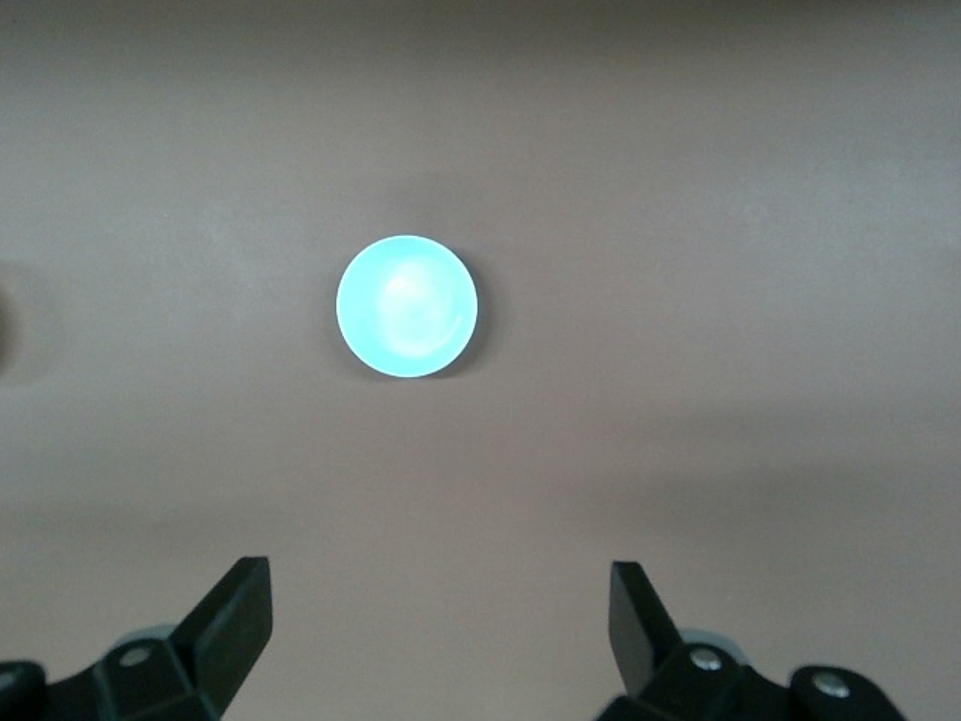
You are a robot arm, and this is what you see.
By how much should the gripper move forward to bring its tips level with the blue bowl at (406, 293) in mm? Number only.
383
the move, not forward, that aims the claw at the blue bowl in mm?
left by 57, up by 80
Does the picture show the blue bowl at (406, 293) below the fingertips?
no
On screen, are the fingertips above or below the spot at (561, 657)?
above
